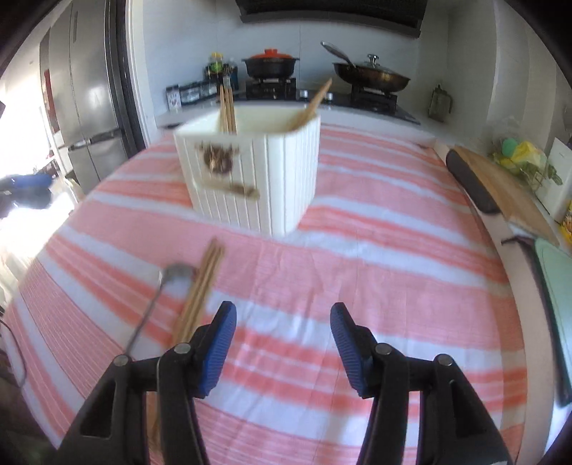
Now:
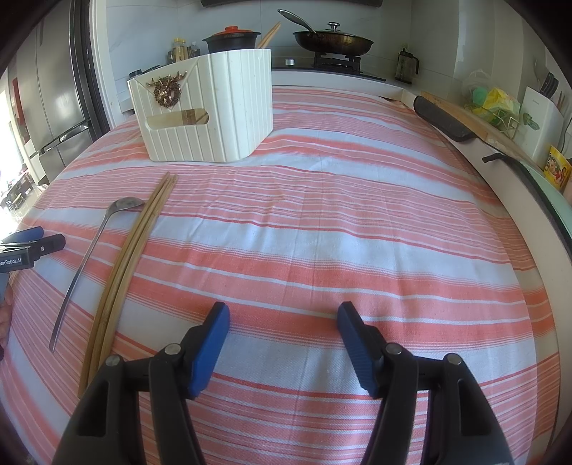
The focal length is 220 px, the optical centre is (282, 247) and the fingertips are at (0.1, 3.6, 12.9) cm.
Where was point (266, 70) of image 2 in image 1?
[315, 146]
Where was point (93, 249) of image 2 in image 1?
[150, 308]
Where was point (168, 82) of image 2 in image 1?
[220, 152]
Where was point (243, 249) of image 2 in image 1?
[289, 337]
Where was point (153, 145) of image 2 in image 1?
[198, 201]
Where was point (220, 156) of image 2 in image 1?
[266, 229]
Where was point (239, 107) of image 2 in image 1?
[290, 189]
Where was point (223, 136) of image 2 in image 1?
[272, 213]
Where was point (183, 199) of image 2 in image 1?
[235, 275]
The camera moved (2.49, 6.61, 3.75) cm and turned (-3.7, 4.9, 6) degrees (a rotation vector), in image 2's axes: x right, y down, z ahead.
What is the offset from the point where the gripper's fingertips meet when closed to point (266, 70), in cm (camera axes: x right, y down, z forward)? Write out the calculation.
Same point in image 1: (315, 146)
Lens distortion: too large to triangulate
Estimated depth ≈ 20.2 cm
Right of the camera ≈ -1.9 cm
Down from the camera ≈ -21.4 cm
Offset = (right, down, depth) − fingertips = (-1.9, -21.4, 20.2) − (0.1, 3.6, 12.9) = (-2.0, -25.0, 7.3) cm
Would closing now pinch that exact spot? no
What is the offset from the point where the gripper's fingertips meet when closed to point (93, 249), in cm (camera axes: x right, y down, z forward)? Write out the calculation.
Same point in image 1: (150, 308)
Lens distortion: too large to triangulate
Estimated depth ≈ 15.1 cm
Right of the camera ≈ -17.9 cm
Down from the camera ≈ 0.2 cm
Offset = (right, down, depth) − fingertips = (-17.9, 0.2, 15.1) − (0.1, 3.6, 12.9) = (-18.0, -3.4, 2.2) cm
Would closing now pinch that exact spot? no
